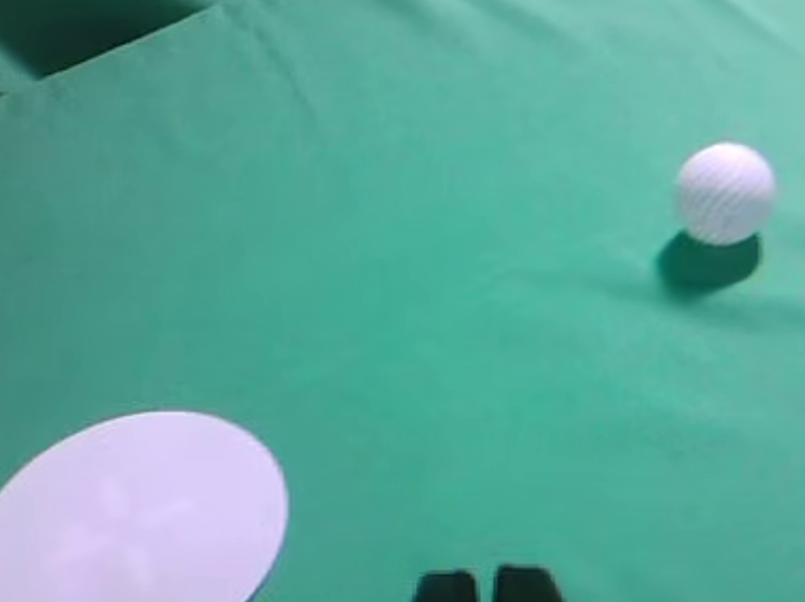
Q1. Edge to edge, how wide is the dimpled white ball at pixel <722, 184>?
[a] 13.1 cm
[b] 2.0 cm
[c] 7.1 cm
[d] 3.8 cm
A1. d

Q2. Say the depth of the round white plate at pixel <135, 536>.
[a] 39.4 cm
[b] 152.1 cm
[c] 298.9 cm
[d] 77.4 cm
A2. a

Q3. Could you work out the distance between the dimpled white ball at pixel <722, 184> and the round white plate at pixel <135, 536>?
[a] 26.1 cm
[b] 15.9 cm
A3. a

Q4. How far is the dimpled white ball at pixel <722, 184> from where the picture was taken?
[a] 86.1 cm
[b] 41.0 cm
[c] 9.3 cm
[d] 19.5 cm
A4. b

